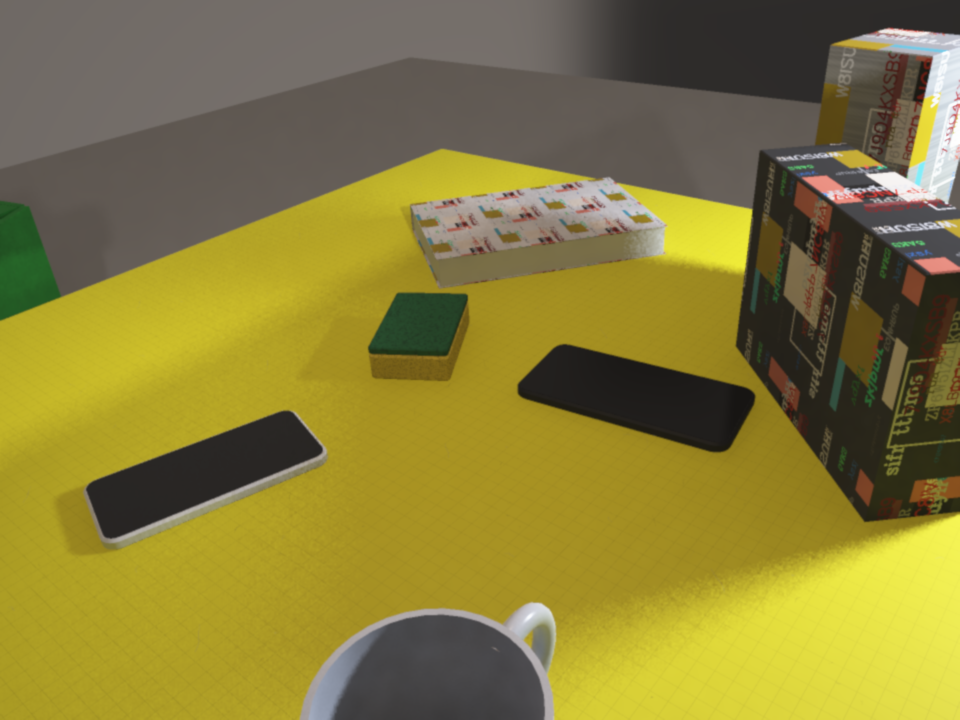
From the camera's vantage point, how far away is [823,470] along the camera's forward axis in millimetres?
502

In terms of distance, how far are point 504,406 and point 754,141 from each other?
12.884ft

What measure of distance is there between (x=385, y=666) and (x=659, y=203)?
2.277 feet

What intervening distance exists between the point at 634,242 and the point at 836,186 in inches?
11.74

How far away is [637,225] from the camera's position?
0.78 m

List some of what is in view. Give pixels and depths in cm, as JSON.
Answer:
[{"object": "box", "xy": [858, 324], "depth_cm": 44.7}, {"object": "phone", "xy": [640, 396], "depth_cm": 56.8}]

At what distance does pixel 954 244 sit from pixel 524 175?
0.66m

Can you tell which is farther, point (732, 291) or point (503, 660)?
point (732, 291)

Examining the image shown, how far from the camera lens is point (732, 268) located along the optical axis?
75.4 centimetres

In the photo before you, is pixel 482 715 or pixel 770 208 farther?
pixel 770 208

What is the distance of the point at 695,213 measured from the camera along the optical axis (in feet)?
2.87

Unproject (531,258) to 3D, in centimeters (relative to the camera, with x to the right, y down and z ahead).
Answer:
(4.8, -9.4, 75.9)

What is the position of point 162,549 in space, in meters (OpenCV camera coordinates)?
(-0.184, 0.110, 0.474)

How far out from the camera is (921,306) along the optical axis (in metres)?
0.39

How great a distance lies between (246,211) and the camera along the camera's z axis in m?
3.62

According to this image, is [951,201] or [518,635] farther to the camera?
[951,201]

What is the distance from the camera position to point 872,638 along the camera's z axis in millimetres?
394

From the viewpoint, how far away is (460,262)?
29.30 inches
